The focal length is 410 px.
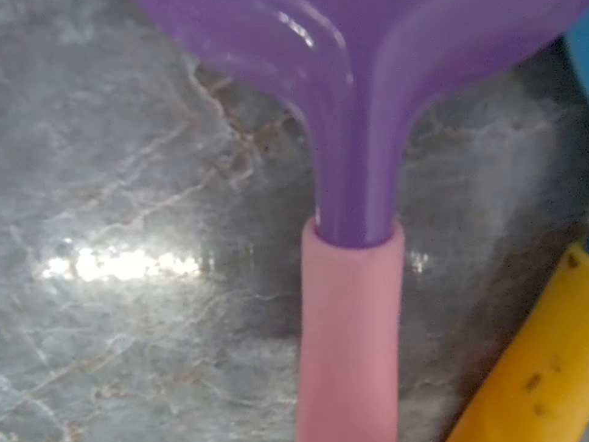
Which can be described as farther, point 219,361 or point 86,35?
point 219,361

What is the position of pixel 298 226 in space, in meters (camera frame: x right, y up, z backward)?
(0.001, -0.001, -0.085)

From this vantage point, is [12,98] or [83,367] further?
[83,367]

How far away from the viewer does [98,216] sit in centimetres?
8.5

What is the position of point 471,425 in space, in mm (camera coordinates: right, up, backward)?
(43, -46, -95)

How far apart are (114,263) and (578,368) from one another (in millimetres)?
97

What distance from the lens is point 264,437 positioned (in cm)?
11.1

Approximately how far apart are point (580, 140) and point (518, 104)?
1.5 cm

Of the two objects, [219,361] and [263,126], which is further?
[219,361]

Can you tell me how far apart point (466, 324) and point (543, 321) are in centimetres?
1.8

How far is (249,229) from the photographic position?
0.281 feet

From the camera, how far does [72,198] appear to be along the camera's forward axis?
3.27 inches

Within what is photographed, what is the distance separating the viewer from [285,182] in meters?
0.082

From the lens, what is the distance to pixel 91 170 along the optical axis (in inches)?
3.18

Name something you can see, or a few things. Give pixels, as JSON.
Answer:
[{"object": "purple rake", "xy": [347, 377]}]

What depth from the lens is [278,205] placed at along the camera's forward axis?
8.4 centimetres

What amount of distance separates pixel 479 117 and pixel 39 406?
12.2cm

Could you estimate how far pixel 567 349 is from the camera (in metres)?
0.077
